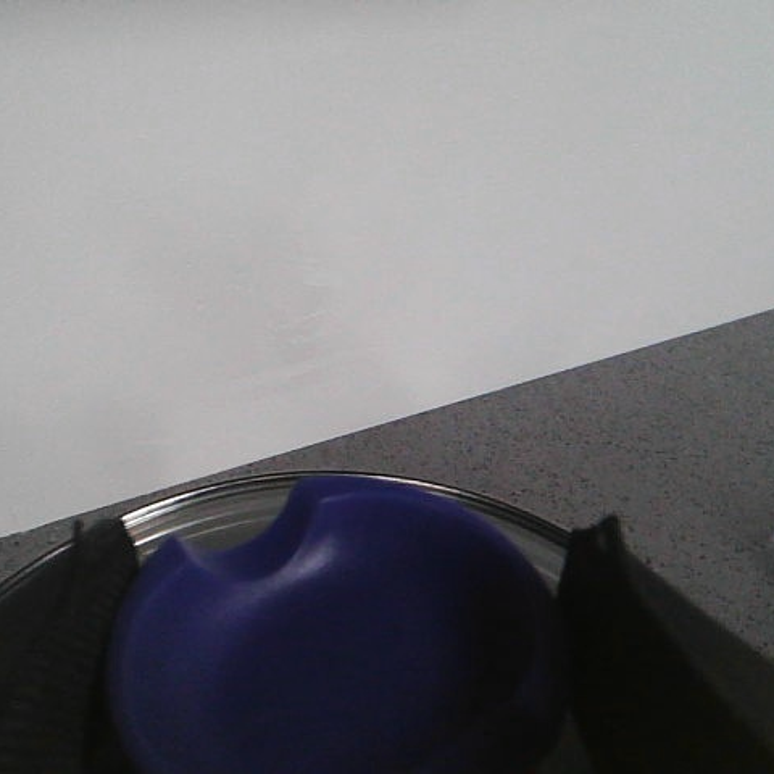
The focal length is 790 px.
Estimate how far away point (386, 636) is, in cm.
11.0
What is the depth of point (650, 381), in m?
0.501
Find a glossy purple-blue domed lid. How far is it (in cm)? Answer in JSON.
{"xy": [378, 636], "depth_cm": 11.0}
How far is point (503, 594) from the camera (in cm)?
11.1
